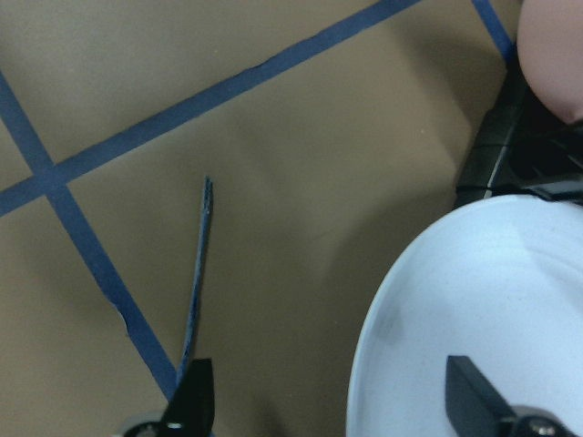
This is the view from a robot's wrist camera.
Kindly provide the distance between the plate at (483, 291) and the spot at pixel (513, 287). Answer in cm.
Estimated: 1.6 cm.
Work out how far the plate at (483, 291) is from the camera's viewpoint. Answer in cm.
Close to 19.7 cm.
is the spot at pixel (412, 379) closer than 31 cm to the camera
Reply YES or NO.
YES
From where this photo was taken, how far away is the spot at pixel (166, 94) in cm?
It's 19.9 cm away.
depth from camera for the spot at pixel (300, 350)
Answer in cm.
It's about 20.1 cm away.
